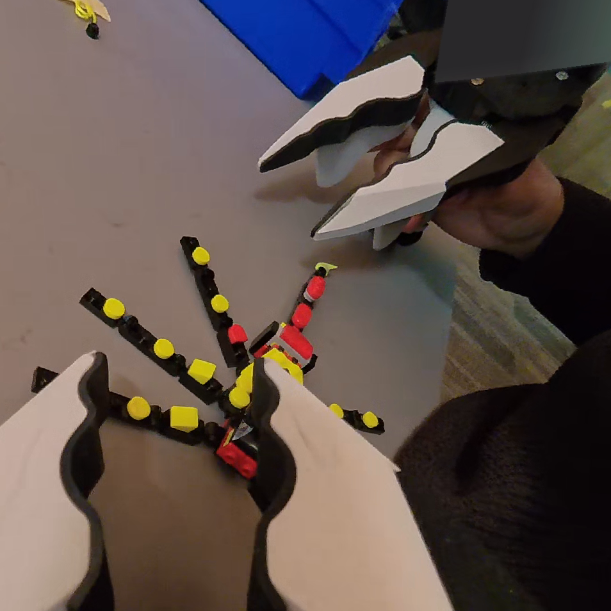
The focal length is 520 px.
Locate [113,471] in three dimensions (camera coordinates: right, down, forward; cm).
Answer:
(-6.3, 5.5, 15.5)

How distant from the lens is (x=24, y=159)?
0.212 m

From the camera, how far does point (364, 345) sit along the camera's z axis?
1.015ft

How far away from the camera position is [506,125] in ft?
1.015

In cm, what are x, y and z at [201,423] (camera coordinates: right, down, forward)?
(-3.8, 4.4, 18.3)

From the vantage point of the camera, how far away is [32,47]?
0.260m

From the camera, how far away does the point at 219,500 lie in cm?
17.7

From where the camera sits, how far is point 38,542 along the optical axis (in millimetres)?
66

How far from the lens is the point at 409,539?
0.079 meters

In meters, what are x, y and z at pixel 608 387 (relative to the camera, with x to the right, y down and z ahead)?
(0.116, 0.037, 0.234)

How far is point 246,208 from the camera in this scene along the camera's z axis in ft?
1.010

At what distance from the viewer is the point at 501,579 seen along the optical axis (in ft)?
0.246
